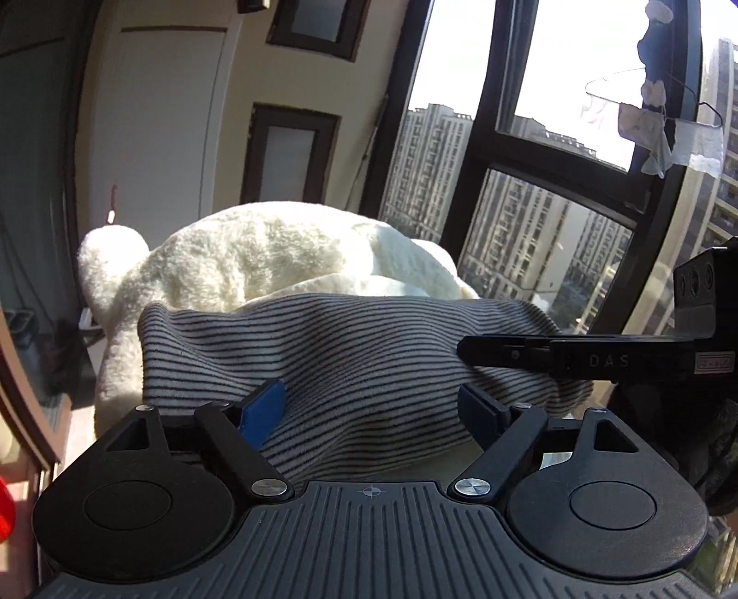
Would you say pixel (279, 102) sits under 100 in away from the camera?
yes
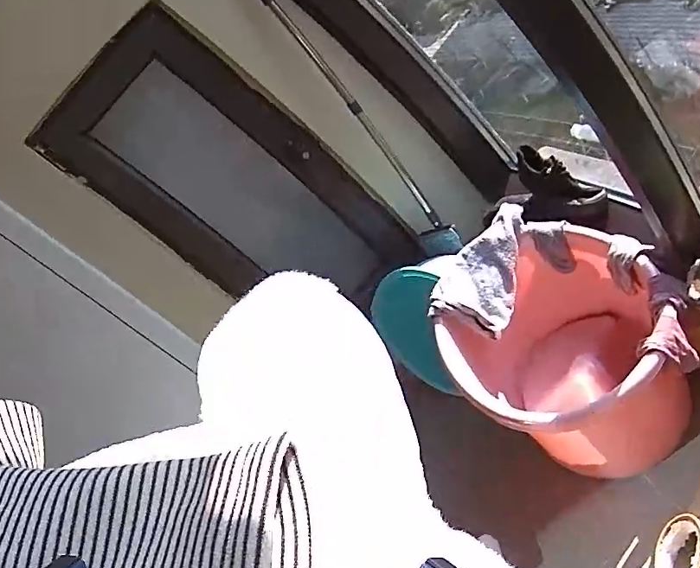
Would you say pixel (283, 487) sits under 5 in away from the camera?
no
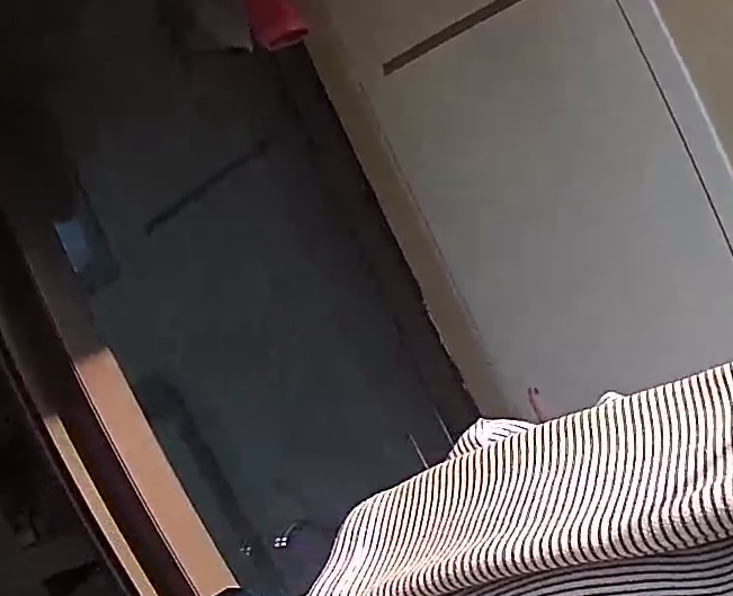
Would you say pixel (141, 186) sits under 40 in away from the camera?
no
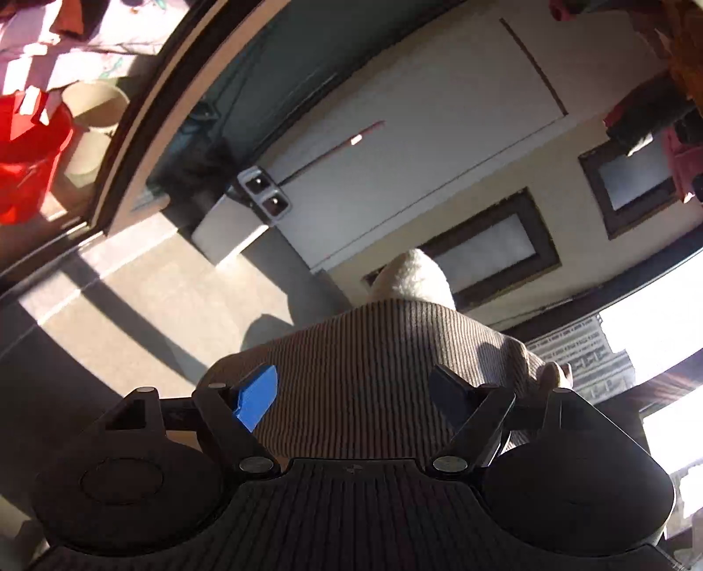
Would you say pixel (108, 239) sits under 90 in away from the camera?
yes
